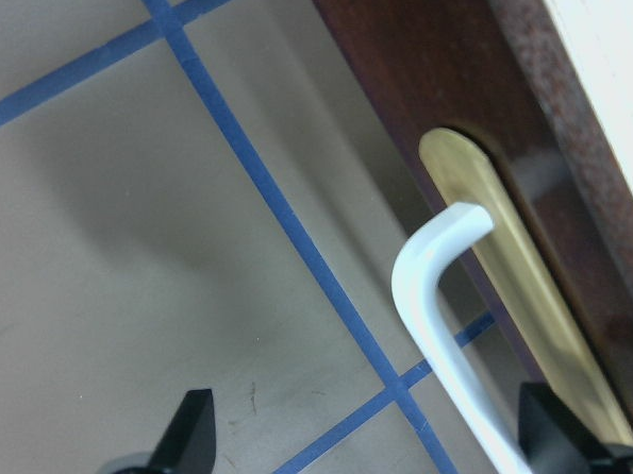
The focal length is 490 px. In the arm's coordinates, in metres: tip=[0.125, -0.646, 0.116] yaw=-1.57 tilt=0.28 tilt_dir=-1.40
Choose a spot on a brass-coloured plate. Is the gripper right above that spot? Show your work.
Brass-coloured plate: at (512, 284)
Where the gripper would land: (289, 311)
Error right in the picture ≈ 0.047 m
Error up in the picture ≈ 0.036 m
Picture right, in the arm's axes = (cos(yaw), sin(yaw)) = (cos(-1.57), sin(-1.57)) = (0.001, -1.000)
Picture up, in the arm's axes = (-sin(yaw), cos(yaw)) = (1.000, 0.001)
Move = error right · picture right + error up · picture up = 0.047 · (0.001, -1.000) + 0.036 · (1.000, 0.001) = (0.036, -0.047) m
New position = tip + move = (0.125, -0.646) + (0.036, -0.047) = (0.161, -0.693) m
Length of the move = √(0.036² + (-0.047)²) = 0.059 m
Lined up (within 0.02 m)? 0.059 ≥ 0.02, so no
